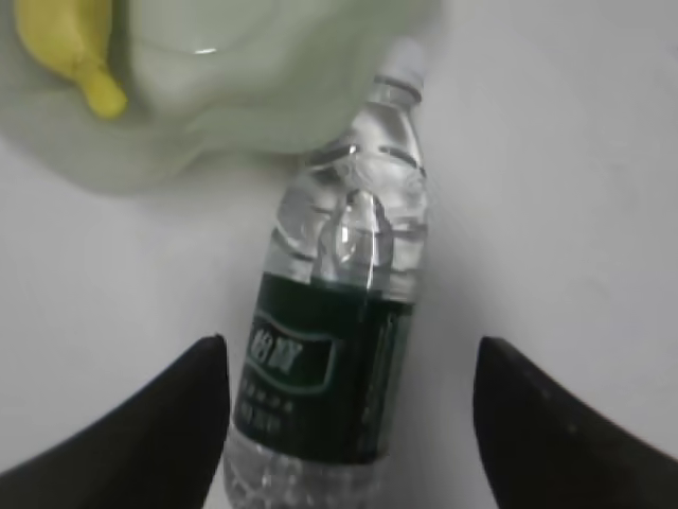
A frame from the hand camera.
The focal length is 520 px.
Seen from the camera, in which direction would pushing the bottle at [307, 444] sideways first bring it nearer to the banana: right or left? Left
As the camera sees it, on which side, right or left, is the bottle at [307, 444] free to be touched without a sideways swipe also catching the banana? Right
